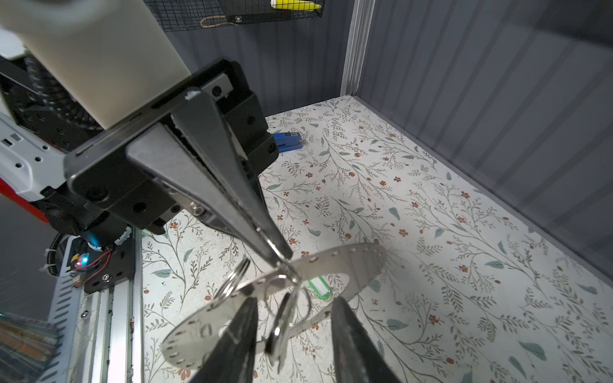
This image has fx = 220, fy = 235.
measured fingertip distance to the silver key seen at (281, 328)	0.4 inches
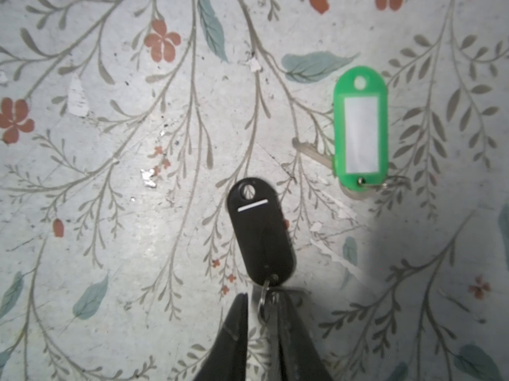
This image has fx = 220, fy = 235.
measured fingertip distance to the black tag seen at (260, 235)	1.1 inches
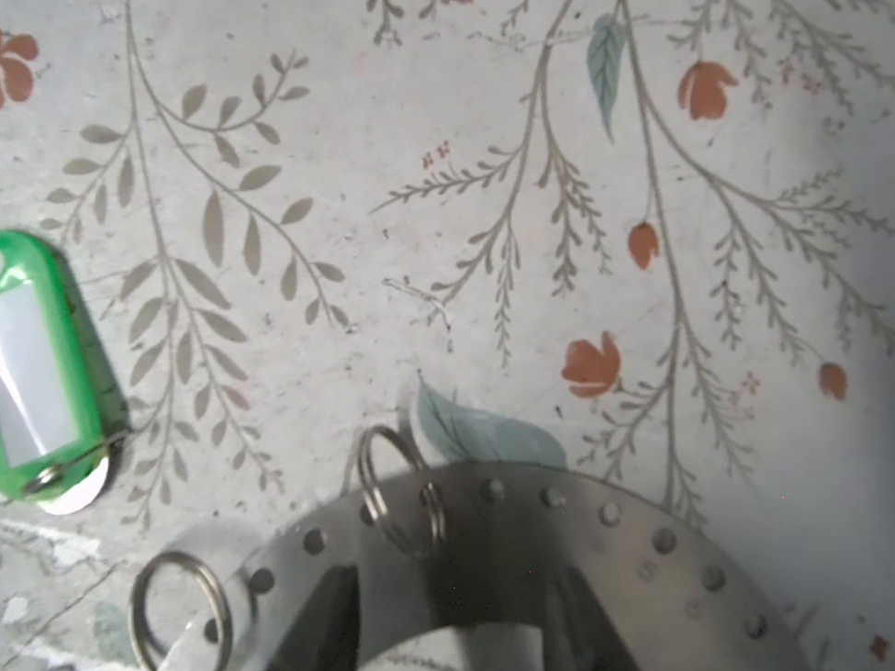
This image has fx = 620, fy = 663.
measured fingertip distance to the green tag seen at (19, 367)	3.4 inches
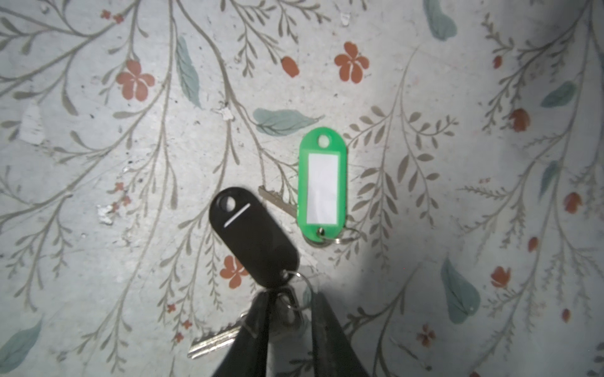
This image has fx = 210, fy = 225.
measured fingertip distance to the silver key seen at (215, 339)	1.5 inches
